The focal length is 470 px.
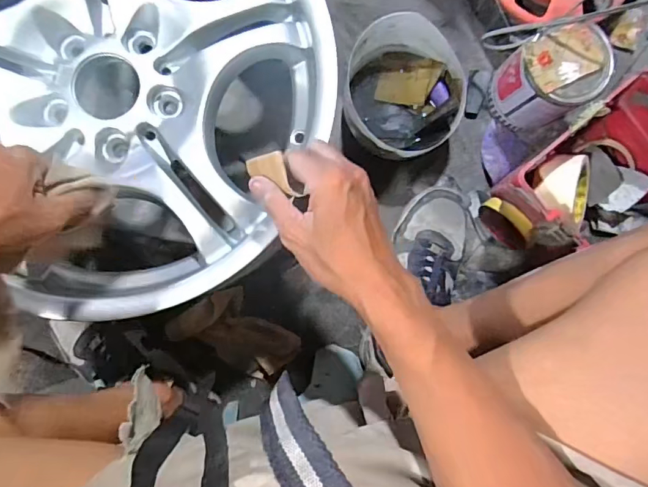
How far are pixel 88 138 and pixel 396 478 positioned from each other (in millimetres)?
428

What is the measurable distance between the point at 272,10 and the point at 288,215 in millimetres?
260

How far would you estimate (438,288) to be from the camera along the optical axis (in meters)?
0.59

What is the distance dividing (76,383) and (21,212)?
41.7 cm

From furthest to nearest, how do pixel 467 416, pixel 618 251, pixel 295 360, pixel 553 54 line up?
pixel 295 360
pixel 553 54
pixel 618 251
pixel 467 416

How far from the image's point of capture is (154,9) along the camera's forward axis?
47.3cm

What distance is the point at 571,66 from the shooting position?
1.768 ft

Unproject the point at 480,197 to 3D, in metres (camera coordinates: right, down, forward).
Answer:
(0.217, -0.063, 0.659)

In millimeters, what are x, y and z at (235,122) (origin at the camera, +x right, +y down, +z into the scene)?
(-124, -170, 663)

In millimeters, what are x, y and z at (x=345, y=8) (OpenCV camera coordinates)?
(29, -318, 643)

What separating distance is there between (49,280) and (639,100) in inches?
26.71

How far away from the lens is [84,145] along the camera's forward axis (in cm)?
48.8

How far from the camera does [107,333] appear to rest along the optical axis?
59.2 cm

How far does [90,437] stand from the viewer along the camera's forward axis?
44.3cm

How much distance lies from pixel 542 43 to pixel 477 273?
0.993ft

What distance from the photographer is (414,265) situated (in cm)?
59.7

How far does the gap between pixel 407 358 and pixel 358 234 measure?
92mm

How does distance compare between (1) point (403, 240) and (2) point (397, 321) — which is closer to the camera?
(2) point (397, 321)

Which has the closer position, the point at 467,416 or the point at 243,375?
the point at 467,416

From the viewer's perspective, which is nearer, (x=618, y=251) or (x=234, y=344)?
(x=618, y=251)

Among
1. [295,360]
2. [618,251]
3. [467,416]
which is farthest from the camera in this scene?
[295,360]

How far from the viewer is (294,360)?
24.89 inches

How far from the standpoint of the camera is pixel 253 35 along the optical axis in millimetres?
480
